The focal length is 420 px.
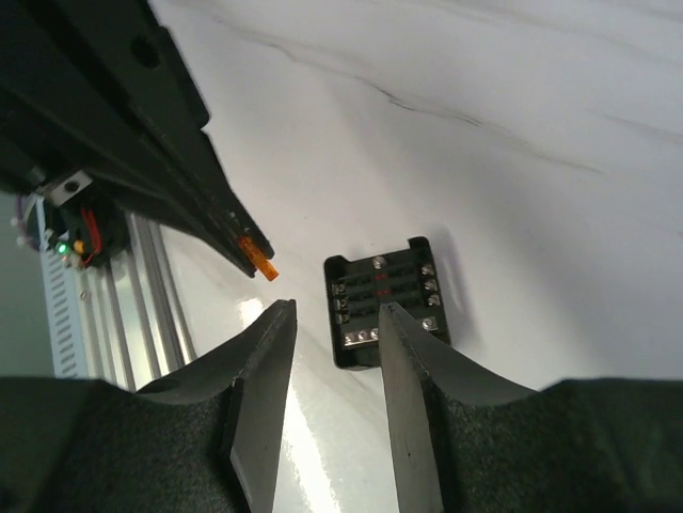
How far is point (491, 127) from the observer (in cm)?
36.3

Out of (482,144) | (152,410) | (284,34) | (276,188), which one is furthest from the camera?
(284,34)

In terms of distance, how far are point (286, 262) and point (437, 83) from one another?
220 mm

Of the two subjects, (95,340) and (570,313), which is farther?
(95,340)

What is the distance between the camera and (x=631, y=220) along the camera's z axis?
30.4 cm

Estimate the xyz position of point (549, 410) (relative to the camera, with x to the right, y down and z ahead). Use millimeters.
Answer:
(18, 13, 37)

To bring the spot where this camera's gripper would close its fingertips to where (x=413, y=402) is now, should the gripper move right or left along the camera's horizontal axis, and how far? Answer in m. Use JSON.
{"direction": "right", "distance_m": 0.019}

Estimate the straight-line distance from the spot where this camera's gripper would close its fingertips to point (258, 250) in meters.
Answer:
0.033

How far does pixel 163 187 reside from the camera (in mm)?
137

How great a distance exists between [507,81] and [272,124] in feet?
0.772

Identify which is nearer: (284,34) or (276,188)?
(276,188)

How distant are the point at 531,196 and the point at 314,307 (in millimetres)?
201

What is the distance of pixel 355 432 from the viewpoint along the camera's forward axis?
0.322 metres

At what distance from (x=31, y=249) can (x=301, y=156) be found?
1.179 feet

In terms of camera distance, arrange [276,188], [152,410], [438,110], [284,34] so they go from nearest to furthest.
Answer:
[152,410] < [438,110] < [276,188] < [284,34]

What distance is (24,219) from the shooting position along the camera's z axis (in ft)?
1.702

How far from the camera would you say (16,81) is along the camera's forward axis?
0.369ft

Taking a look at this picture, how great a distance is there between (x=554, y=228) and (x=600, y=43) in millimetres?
174

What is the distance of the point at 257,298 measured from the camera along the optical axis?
38.5 cm

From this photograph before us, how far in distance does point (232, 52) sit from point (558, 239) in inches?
16.77

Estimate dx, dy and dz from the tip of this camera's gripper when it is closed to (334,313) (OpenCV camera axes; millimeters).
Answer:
(-2, 24, 179)

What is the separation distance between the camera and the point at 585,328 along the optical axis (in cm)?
29.2

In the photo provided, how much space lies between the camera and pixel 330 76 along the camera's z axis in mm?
442

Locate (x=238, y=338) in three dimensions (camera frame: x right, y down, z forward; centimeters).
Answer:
(-2.6, 1.9, 10.4)

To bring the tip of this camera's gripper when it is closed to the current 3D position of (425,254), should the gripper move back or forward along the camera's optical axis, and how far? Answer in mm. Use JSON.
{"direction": "forward", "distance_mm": 171}

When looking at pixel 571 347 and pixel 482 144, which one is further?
pixel 482 144

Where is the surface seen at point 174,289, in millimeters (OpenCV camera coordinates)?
(-172, 30, 422)
